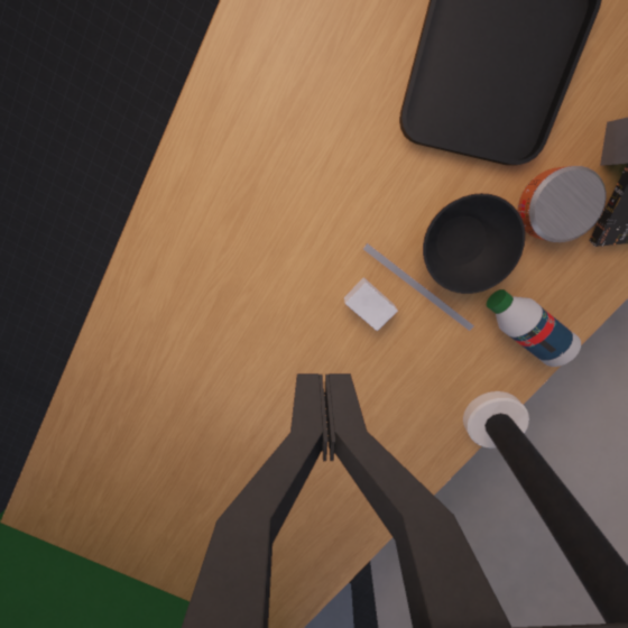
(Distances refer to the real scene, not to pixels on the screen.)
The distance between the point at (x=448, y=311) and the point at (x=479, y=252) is 9 cm.
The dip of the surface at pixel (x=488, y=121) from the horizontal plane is 0°.
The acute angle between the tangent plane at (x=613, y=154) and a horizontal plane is 90°.
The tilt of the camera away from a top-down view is 20°.
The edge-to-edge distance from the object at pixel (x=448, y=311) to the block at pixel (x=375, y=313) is 3 cm.
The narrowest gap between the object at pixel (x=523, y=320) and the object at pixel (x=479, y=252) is 2 cm.
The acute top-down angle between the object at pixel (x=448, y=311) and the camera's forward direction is 58°.
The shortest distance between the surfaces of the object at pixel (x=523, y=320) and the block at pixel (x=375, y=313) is 12 cm.
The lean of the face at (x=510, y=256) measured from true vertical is 18°.
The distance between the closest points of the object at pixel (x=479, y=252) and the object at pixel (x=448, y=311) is 3 cm.
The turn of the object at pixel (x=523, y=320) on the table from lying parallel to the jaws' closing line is 35°.
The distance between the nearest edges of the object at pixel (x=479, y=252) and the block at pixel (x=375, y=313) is 6 cm.
